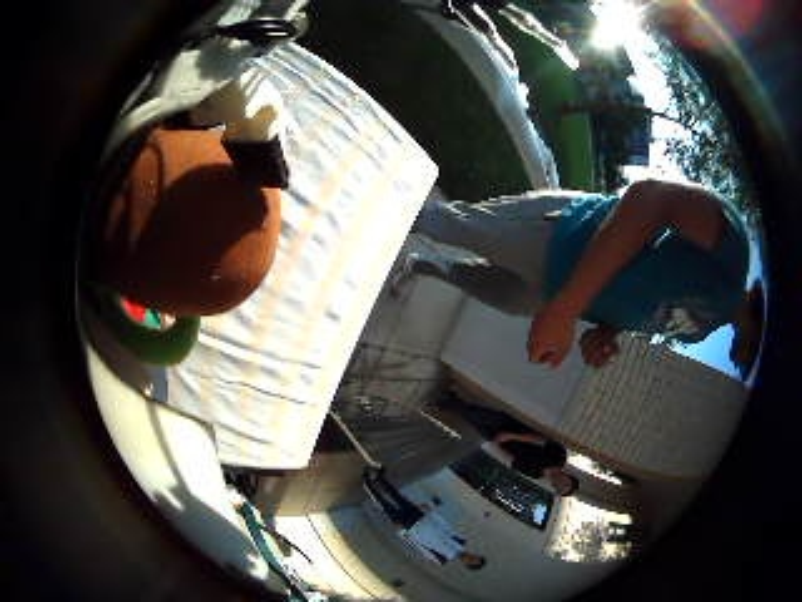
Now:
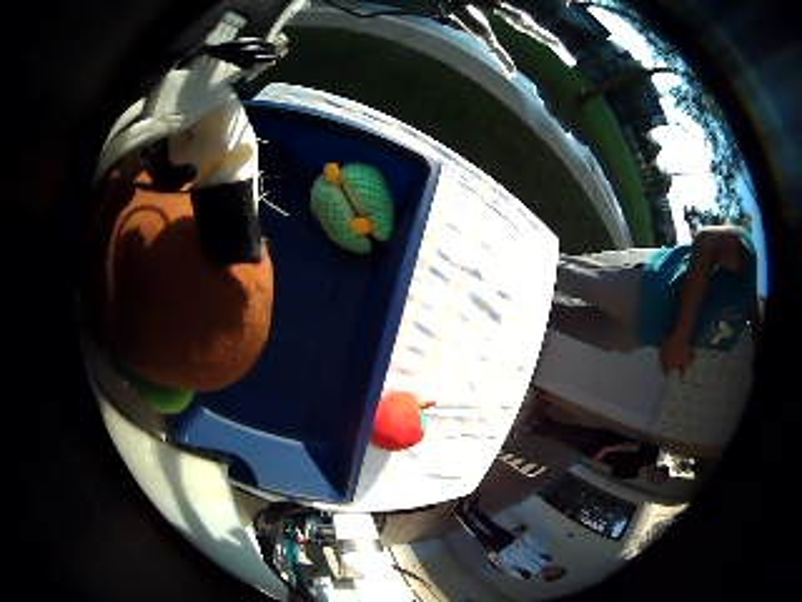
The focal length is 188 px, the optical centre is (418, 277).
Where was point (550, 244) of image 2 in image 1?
[416, 164]
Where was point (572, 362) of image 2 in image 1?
[478, 342]
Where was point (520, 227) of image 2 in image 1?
[359, 122]
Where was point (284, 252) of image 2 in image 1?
out of view
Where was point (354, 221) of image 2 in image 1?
out of view
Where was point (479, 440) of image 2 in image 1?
[276, 401]
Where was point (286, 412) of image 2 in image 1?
out of view
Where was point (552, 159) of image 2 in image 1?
[506, 143]
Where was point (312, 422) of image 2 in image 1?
out of view
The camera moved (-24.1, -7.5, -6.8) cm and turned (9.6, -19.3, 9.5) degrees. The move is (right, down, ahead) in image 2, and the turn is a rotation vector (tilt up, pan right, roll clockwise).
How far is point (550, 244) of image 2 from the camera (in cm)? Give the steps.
Same point in image 1: (416, 164)
Lens distortion: too large to triangulate
Depth by eye ≈ 38.8 cm
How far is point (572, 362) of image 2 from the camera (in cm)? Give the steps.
Same point in image 1: (478, 342)
Lens distortion: too large to triangulate
Depth by eye ≈ 120.3 cm
